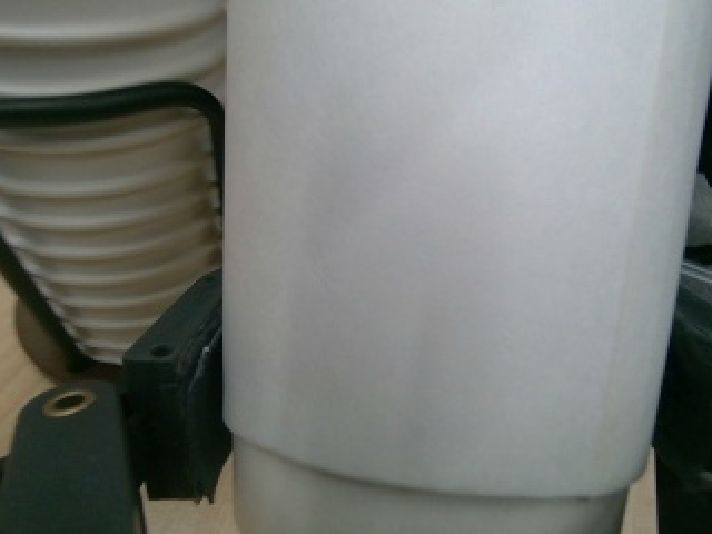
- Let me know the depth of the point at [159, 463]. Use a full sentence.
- Seen from the camera, the point at [159, 463] lies at a depth of 7.1 centimetres.
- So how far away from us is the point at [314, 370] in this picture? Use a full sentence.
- The point at [314, 370] lies at roughly 6.2 centimetres from the camera.
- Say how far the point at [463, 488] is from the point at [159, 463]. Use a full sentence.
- The real-world distance between the point at [463, 488] and the point at [159, 463] is approximately 4.4 centimetres.
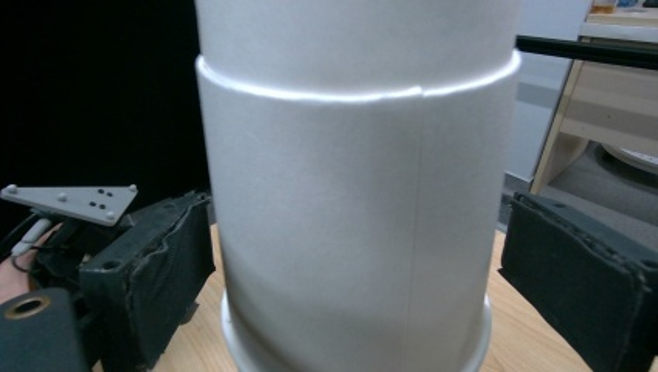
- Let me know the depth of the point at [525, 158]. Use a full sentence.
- Seen from the camera, the point at [525, 158] lies at a depth of 150.4 centimetres.
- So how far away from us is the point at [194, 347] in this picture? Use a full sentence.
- The point at [194, 347] lies at roughly 36.9 centimetres from the camera.
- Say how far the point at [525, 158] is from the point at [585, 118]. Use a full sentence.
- The real-world distance between the point at [525, 158] and the point at [585, 118] is approximately 28.2 centimetres.
